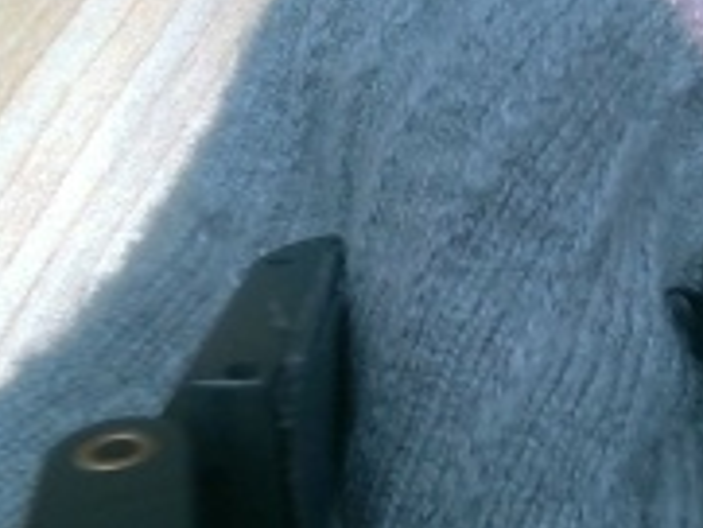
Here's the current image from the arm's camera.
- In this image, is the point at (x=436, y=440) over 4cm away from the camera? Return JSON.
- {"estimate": true}
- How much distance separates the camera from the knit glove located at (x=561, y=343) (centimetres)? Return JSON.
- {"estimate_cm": 9.0}
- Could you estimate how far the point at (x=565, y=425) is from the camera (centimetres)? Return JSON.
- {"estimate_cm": 8.6}
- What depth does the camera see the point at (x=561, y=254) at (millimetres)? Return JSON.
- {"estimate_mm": 95}
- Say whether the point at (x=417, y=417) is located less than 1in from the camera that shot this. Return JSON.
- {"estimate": false}
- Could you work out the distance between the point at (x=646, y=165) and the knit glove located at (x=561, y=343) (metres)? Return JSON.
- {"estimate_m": 0.028}
